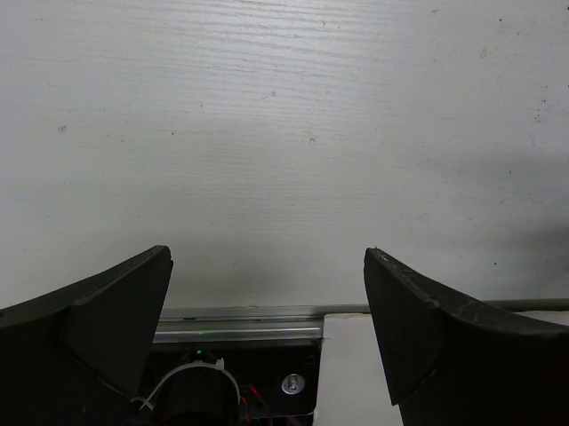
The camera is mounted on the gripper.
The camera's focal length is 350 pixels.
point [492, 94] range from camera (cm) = 26.2
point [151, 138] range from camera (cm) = 23.8
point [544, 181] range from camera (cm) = 28.6
